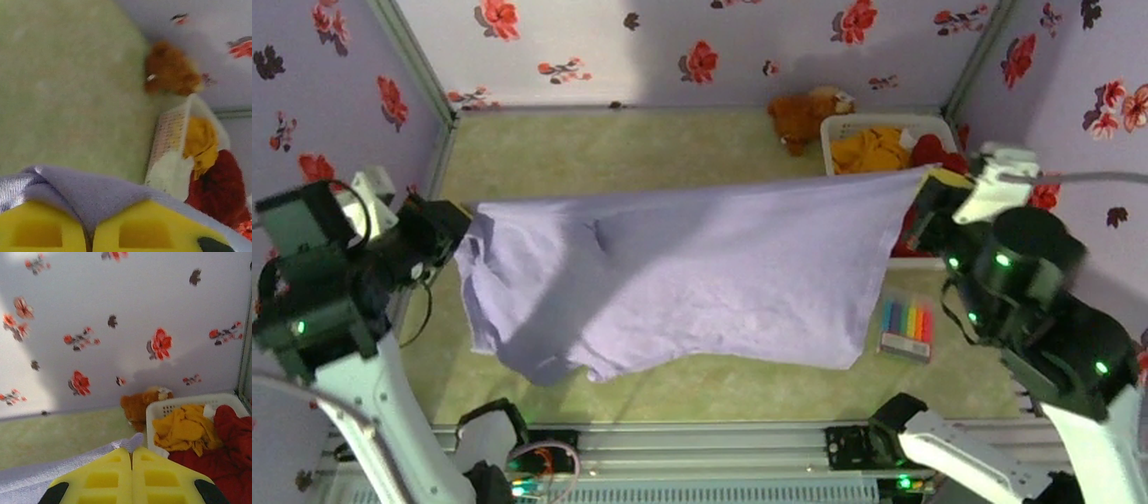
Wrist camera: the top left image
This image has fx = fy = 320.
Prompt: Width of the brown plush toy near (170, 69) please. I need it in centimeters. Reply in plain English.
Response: The estimated width of the brown plush toy near (170, 69) is 13.5 centimeters.

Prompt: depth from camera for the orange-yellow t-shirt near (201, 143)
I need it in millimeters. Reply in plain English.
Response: The orange-yellow t-shirt near (201, 143) lies at roughly 750 millimeters from the camera.

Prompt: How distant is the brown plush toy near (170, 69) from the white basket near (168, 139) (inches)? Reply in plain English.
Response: The Euclidean distance from the white basket near (168, 139) to the brown plush toy near (170, 69) measures 6.6 inches.

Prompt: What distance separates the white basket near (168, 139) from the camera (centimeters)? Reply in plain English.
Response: The white basket near (168, 139) has a depth from the camera of 76.6 centimeters.

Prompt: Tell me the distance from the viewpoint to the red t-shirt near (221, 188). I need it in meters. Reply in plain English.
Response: The distance between the lens and the red t-shirt near (221, 188) is 0.777 meters.

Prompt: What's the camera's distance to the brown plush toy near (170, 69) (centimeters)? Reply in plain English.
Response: In this image, the depth of the brown plush toy near (170, 69) is roughly 78.2 centimeters.

